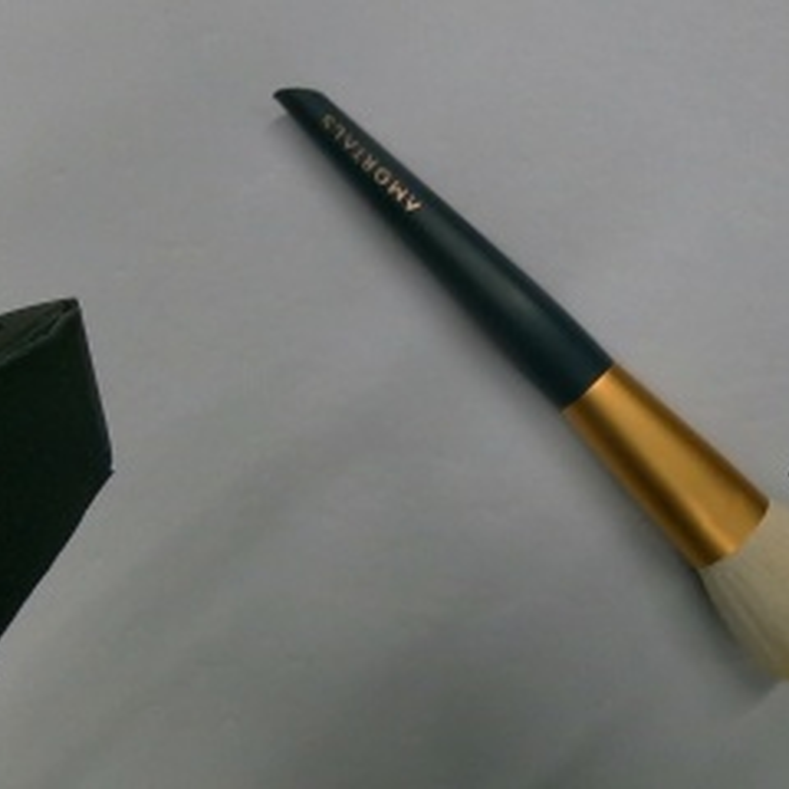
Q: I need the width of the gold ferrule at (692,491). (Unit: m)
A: 0.018 metres
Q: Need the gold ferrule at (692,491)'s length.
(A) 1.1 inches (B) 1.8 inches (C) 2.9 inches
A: B
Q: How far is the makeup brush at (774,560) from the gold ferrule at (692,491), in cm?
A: 2.2 centimetres
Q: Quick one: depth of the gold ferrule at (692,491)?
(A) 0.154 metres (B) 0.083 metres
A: A
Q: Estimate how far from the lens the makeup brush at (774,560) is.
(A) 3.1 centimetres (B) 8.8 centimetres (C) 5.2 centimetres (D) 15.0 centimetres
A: D
